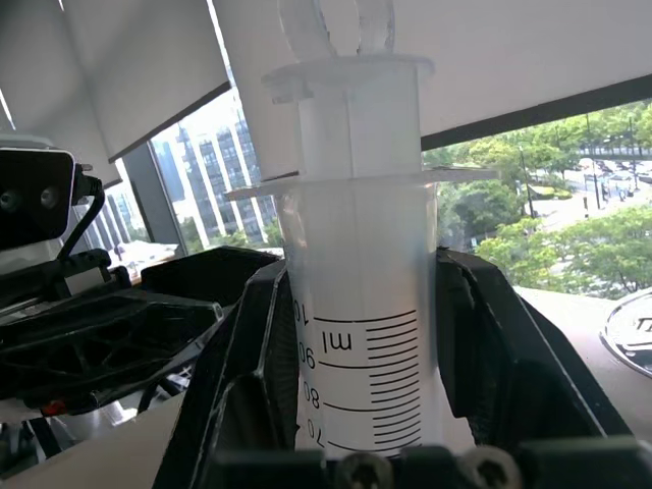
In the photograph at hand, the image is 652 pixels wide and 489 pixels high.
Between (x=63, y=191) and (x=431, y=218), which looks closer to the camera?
(x=431, y=218)

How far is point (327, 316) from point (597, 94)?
0.58m

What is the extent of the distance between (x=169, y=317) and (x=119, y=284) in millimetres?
64

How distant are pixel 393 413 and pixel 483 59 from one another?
61.5cm

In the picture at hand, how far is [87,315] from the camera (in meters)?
0.11

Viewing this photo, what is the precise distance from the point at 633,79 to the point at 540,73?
104mm

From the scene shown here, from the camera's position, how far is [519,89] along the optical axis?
55.6cm

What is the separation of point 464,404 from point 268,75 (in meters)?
0.07

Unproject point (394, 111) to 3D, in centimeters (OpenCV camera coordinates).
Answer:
(1.4, -2.5, 7.6)

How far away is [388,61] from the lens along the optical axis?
0.07 metres

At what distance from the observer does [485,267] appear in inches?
3.06

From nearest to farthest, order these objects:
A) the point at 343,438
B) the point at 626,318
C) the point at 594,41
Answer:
the point at 343,438, the point at 626,318, the point at 594,41

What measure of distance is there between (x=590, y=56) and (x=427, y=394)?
0.56 m

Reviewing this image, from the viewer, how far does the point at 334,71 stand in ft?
0.24

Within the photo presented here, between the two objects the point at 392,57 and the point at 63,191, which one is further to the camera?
the point at 63,191

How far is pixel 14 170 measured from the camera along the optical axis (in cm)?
14.1

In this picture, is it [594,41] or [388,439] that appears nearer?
[388,439]

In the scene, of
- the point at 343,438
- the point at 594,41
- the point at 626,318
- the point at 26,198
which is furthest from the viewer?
the point at 594,41

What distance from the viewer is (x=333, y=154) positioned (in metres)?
0.08

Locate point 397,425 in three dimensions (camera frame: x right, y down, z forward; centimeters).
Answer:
(1.7, 4.0, 8.8)

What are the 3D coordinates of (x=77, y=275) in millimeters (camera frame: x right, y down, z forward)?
(-93, 11, 150)

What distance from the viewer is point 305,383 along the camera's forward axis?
9.2 cm

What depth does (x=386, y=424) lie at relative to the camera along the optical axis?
0.288 feet
